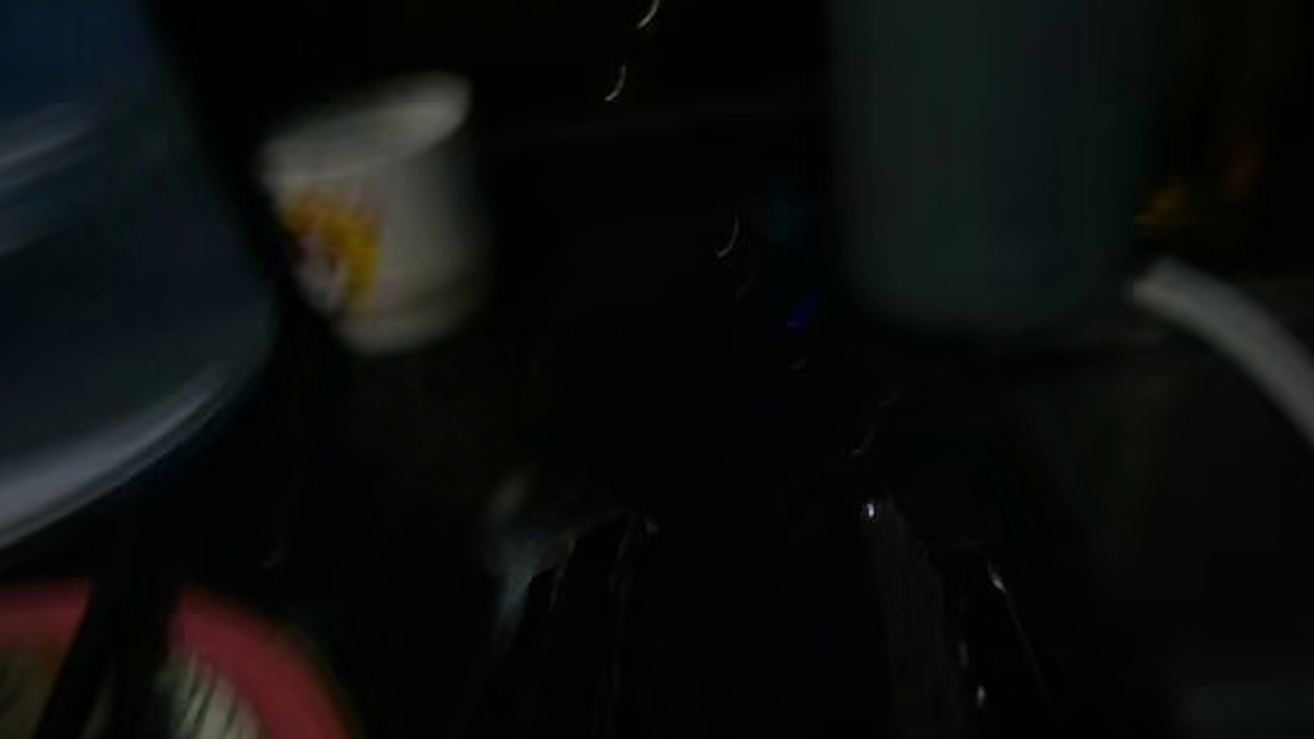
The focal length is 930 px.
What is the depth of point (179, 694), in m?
0.206
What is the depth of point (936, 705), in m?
0.081
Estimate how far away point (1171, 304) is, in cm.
36.0
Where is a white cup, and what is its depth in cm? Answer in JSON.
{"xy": [368, 176], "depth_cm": 34.1}
